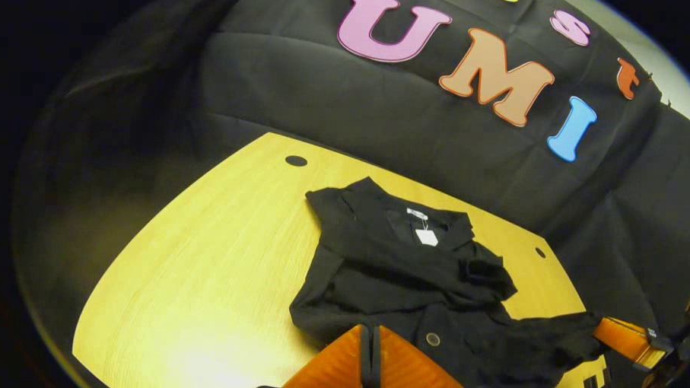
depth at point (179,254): 9.4 in
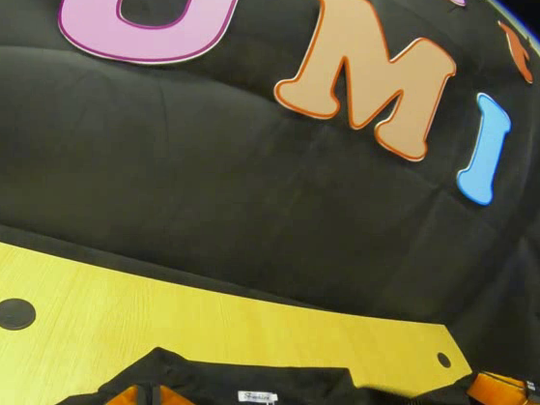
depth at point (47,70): 12.1 in
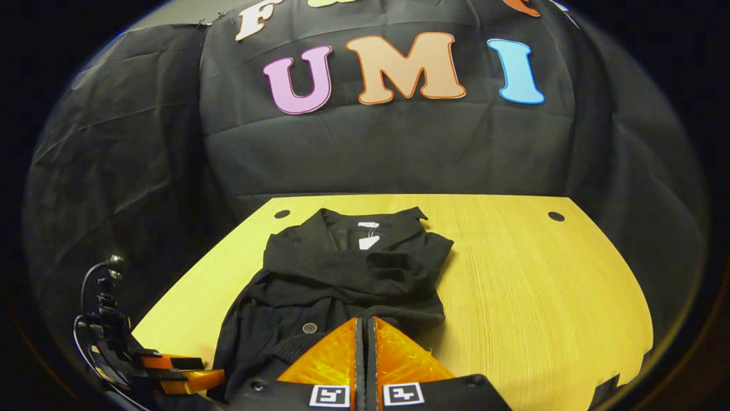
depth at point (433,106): 27.1 in
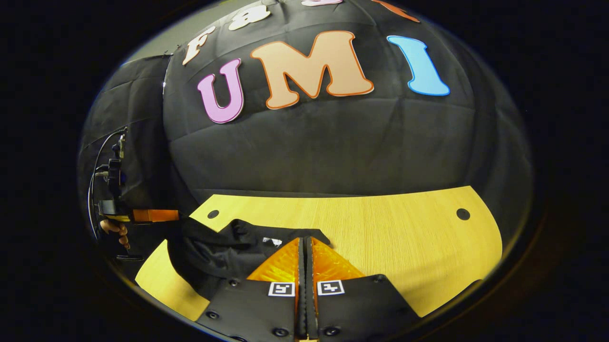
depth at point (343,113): 16.6 in
